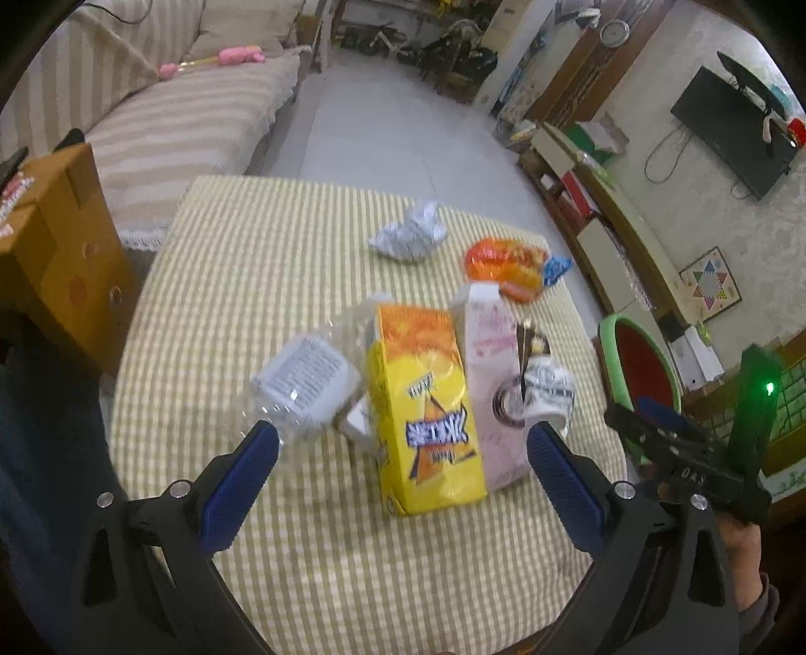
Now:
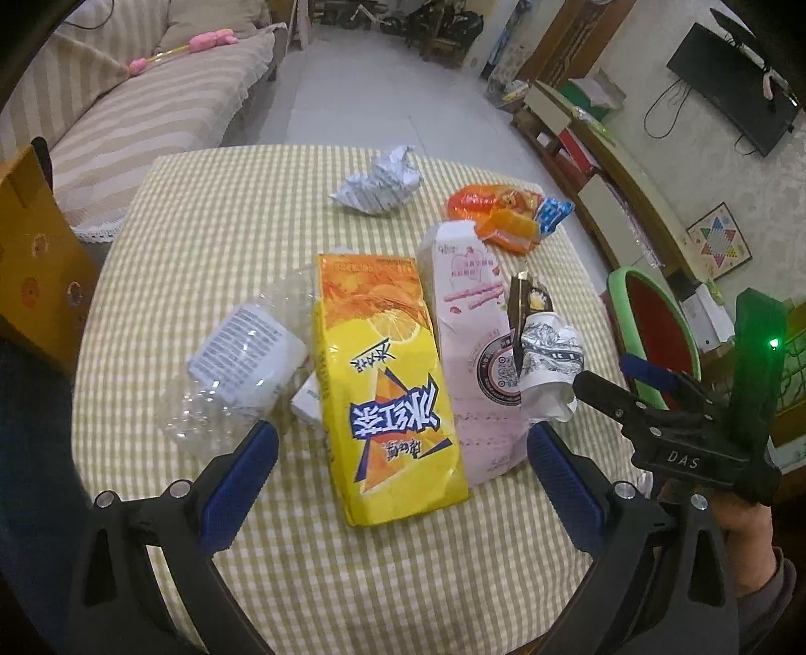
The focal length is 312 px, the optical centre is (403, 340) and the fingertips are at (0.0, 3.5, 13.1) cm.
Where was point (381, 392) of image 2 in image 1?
[428, 413]
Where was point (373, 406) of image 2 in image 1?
[422, 424]
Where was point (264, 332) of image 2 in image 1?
[327, 360]
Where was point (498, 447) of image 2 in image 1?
[506, 462]
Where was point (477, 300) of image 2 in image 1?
[497, 347]
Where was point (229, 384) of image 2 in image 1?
[300, 401]
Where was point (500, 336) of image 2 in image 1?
[513, 376]
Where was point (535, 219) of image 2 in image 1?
[540, 274]
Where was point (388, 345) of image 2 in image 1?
[431, 378]
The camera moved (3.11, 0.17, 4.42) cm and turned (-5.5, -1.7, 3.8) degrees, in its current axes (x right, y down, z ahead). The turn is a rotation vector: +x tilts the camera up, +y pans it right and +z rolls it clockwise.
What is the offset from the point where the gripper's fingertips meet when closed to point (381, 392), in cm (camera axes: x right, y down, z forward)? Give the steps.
Same point in image 1: (428, 413)
Lens distortion: small
Without the rotation = (428, 413) rotated by (5.5, 1.7, -3.8) degrees = (441, 380)
Parallax in x = 441 - 381 = 60 px
Pixels from centre = 441 - 403 = 38 px
Depth = (focal length · move right - pixels from centre · move ahead) / parallax = (312 · 3.11 - 38 · 4.42) / 60 = (970.32 - 167.96) / 60 = 802.36 / 60 = 13.4 cm
Right of the camera = (x - centre x) · depth / focal length = (381 - 403) · 13.4 / 312 = -0.9 cm
Down from the camera = (y - centre y) · depth / focal length = (392 - 340) · 13.4 / 312 = 2.2 cm
Offset = (right, down, depth) - fingertips = (-0.9, 2.2, 13.4) - (0.0, 3.5, 13.1) = (-0.9, -1.3, 0.3) cm
Between the fingers? maybe
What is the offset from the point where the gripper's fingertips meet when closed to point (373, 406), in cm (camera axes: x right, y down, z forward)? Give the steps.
Same point in image 1: (422, 424)
Lens distortion: small
Without the rotation = (422, 424) rotated by (5.5, 1.7, -3.8) degrees = (435, 391)
Parallax in x = 435 - 373 = 62 px
Pixels from centre = 435 - 403 = 32 px
Depth = (focal length · move right - pixels from centre · move ahead) / parallax = (312 · 3.11 - 32 · 4.42) / 62 = (970.32 - 141.44) / 62 = 828.88 / 62 = 13.4 cm
Right of the camera = (x - centre x) · depth / focal length = (373 - 403) · 13.4 / 312 = -1.3 cm
Down from the camera = (y - centre y) · depth / focal length = (406 - 340) · 13.4 / 312 = 2.8 cm
Offset = (right, down, depth) - fingertips = (-1.3, 2.8, 13.4) - (0.0, 3.5, 13.1) = (-1.3, -0.7, 0.3) cm
Between the fingers? yes
